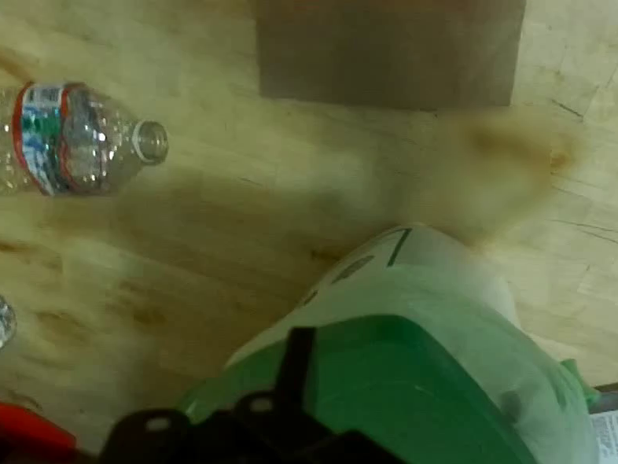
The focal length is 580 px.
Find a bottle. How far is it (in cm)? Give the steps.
Location: (47, 138)
Edges: (33, 83), (35, 189)
Apparent size = √((35 − 33)² + (189 − 83)²) = 106 px
True size ≈ 7.2 cm
Distance = focal length × true size ÷ apparent size = 580 × 7.2 ÷ 106 = 39.4 cm
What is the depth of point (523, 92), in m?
0.36
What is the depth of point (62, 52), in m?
0.40
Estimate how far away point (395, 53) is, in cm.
36.6
